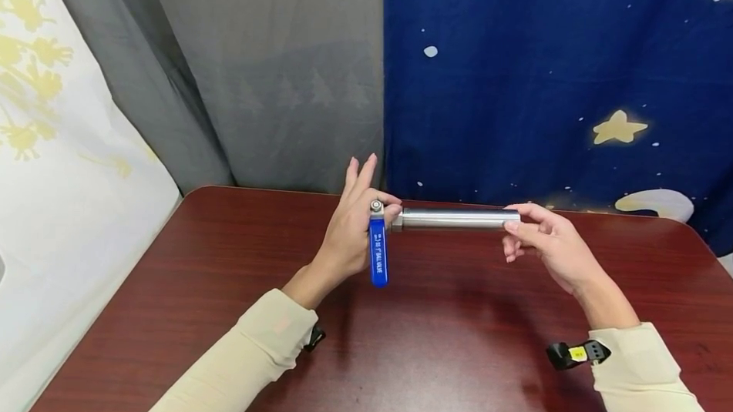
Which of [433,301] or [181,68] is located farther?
[181,68]

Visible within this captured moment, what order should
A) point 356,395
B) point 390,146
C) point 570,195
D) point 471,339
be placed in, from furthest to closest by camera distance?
point 570,195 → point 390,146 → point 471,339 → point 356,395

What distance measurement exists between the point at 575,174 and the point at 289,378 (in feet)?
1.95

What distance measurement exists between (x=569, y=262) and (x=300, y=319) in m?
0.29

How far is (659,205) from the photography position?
66.6 centimetres

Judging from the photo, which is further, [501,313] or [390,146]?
[390,146]

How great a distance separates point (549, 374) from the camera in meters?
0.49

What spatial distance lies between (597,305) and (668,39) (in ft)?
1.31

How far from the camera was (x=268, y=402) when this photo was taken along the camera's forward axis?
1.494 ft

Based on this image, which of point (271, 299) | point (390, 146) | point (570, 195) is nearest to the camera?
point (271, 299)

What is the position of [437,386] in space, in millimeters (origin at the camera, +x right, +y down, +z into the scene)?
(91, 256, 472)

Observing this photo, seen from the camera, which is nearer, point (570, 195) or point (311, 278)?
point (311, 278)

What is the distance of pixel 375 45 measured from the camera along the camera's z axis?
49.6 centimetres

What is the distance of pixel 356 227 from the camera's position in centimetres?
40.2

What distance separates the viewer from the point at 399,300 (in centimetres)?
56.0

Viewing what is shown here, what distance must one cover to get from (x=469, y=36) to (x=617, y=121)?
0.960ft

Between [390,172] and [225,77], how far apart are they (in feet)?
1.07

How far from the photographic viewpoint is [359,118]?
59.0 cm

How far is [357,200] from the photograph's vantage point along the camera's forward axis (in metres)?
0.42

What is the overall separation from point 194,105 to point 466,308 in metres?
0.60

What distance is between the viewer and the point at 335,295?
56.3 cm

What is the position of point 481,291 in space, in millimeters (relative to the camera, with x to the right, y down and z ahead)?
(180, 149, 568)

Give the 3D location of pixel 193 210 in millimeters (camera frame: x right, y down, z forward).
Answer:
(-323, 9, 703)
